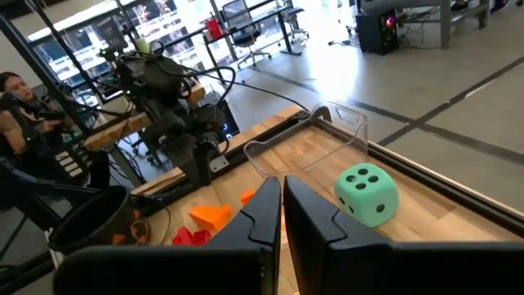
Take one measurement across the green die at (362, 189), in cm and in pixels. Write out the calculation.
Physical span: about 10.8 cm
Endpoints: (344, 171), (391, 217)
Span in pixels = sqrt((391 - 344)^2 + (217 - 171)^2) = 66 px
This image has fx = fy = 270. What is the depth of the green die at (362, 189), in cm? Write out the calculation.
Distance from the camera = focal length * physical span / span in pixels = 270 * 10.8 / 66 = 44.2 cm
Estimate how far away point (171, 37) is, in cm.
415.8
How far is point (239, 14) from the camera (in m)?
4.694
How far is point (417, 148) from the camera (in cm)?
181.2
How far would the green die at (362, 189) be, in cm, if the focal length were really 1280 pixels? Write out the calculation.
Distance from the camera = focal length * physical span / span in pixels = 1280 * 10.8 / 66 = 209.5 cm
